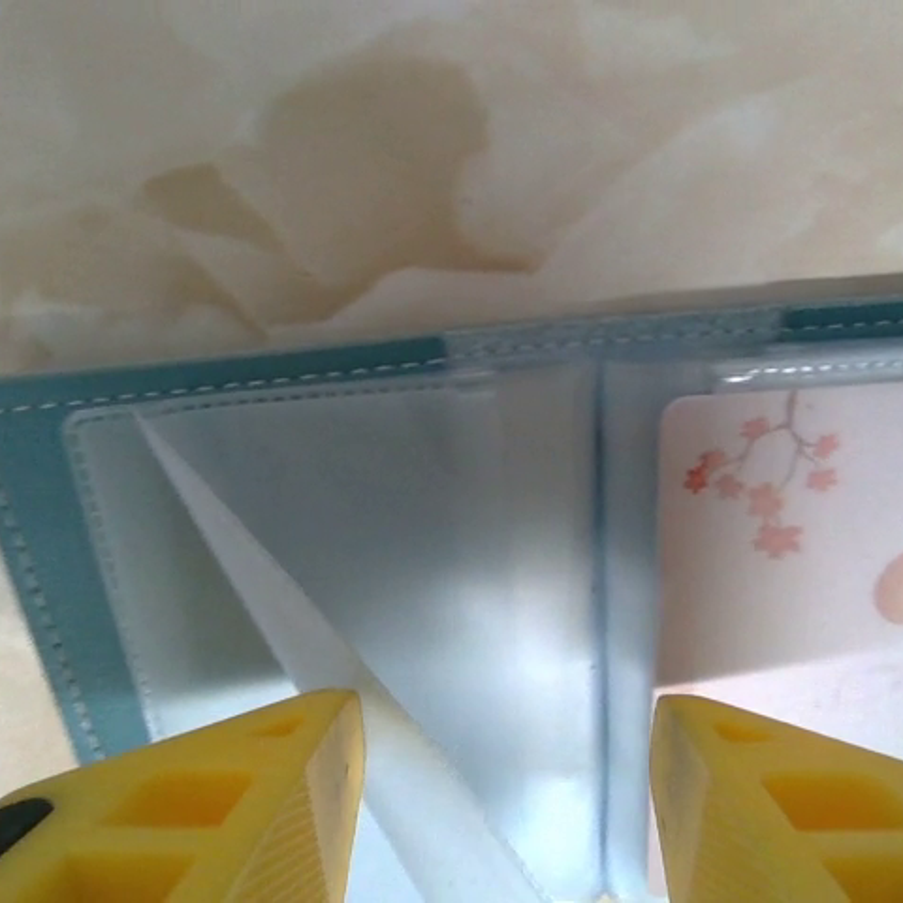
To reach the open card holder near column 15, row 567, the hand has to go left.
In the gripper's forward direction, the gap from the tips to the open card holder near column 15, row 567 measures 1.4 cm.
